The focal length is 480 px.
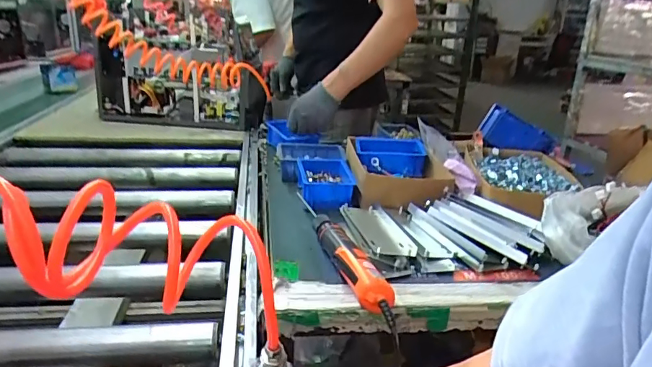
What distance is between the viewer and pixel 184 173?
1.155m

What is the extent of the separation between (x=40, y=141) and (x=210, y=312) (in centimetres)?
70.5

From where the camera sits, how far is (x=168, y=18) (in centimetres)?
210.4

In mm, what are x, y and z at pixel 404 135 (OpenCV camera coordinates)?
(207, -127, 1267)

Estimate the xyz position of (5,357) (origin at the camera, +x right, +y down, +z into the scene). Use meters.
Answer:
(-0.380, 0.207, 0.569)

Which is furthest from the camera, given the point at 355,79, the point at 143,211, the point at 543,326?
the point at 355,79

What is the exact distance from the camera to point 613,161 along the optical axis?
1284 millimetres

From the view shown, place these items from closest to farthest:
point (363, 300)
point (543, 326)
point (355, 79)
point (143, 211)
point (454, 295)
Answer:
point (543, 326)
point (143, 211)
point (363, 300)
point (454, 295)
point (355, 79)

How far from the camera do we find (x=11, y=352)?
0.570m

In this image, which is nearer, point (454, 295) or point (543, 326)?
point (543, 326)

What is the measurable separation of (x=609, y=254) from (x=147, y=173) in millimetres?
1062

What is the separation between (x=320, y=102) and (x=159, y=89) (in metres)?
0.707

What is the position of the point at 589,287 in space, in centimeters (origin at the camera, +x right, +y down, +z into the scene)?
(14.3, 5.7, 26.1)

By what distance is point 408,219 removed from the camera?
2.775 feet

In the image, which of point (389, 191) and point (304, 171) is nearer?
point (389, 191)

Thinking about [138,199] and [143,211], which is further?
[138,199]

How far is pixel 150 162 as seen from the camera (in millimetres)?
1292

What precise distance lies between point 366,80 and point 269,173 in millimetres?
374

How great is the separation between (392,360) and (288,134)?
59.8 centimetres

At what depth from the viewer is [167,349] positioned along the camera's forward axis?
0.597 meters

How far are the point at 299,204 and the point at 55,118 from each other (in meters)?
0.888

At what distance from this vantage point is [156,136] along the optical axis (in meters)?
1.386

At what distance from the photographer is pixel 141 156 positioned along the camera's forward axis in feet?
4.271
